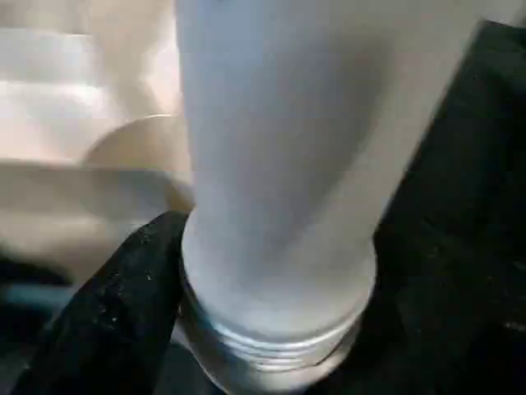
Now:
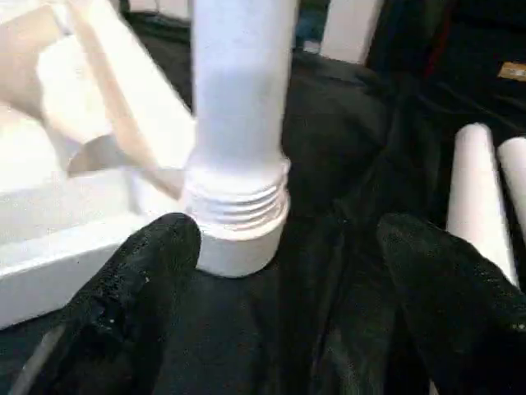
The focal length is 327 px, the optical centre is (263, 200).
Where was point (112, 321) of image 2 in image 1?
on the gripper
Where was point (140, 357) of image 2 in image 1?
on the gripper
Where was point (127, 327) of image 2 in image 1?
on the gripper
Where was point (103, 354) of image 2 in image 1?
on the gripper
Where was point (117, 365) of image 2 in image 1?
on the gripper
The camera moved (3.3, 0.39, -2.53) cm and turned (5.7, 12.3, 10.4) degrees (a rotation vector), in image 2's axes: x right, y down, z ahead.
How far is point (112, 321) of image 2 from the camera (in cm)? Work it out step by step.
Match in image 1: it moves with the camera, so can't triangulate
Depth by eye ≈ 6.5 cm
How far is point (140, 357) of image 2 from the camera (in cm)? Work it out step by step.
Match in image 1: it moves with the camera, so can't triangulate
Depth by eye ≈ 7.1 cm
